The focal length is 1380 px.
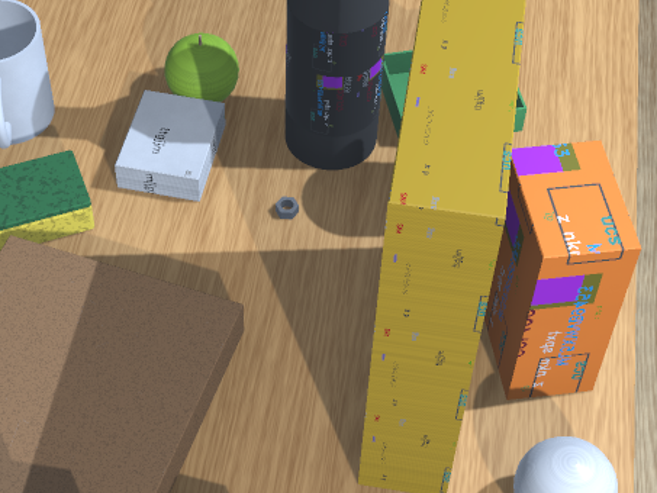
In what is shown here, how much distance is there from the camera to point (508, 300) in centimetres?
95.2

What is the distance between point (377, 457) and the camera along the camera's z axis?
907mm

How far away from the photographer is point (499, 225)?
0.706 metres

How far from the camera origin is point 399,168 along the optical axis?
0.719 m

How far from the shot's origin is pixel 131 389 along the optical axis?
0.940 meters

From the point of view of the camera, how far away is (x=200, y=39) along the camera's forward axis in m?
1.113

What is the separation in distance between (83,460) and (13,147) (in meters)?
0.324

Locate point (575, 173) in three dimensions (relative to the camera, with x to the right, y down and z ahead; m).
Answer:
(0.160, -0.047, 0.899)

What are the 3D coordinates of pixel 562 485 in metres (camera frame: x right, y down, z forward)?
(0.147, 0.150, 0.875)

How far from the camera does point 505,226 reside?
93.9 cm

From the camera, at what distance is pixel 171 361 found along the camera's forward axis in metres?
0.955

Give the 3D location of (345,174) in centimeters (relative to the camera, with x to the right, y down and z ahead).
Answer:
(1.4, -5.8, 111.3)

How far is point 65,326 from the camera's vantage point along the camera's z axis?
38.17 inches
